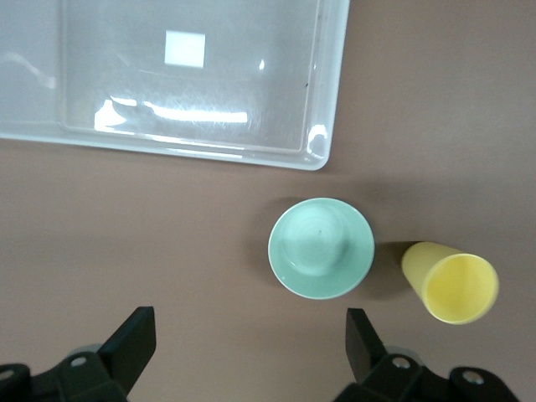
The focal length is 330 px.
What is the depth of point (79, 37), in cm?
36.7
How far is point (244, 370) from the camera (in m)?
0.433
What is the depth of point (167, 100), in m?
0.380
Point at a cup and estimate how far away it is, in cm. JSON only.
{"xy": [455, 282], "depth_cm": 36.5}
